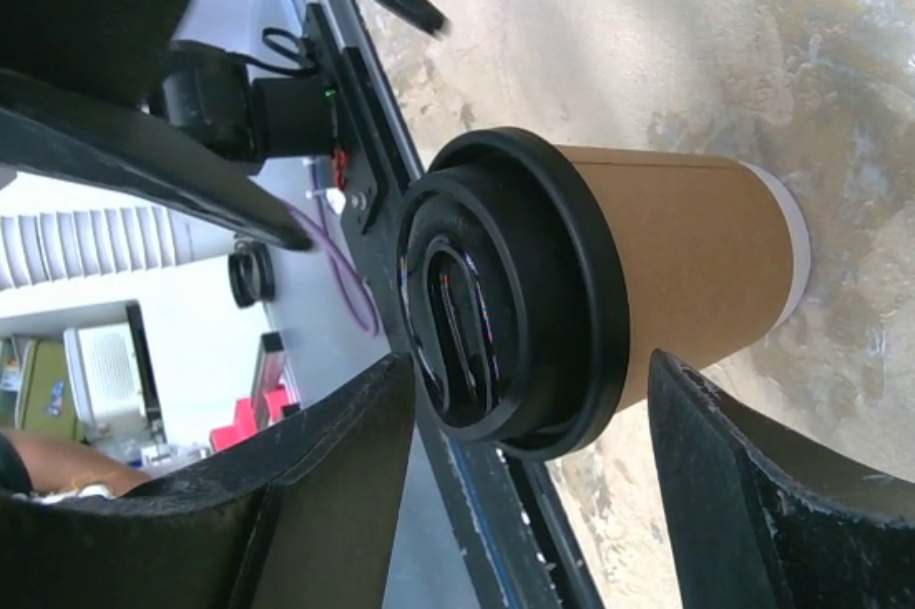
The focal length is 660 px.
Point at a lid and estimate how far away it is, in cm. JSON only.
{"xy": [508, 267], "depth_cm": 14.3}
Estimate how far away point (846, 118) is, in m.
0.186
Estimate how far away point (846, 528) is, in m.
0.055
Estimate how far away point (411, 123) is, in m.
0.441
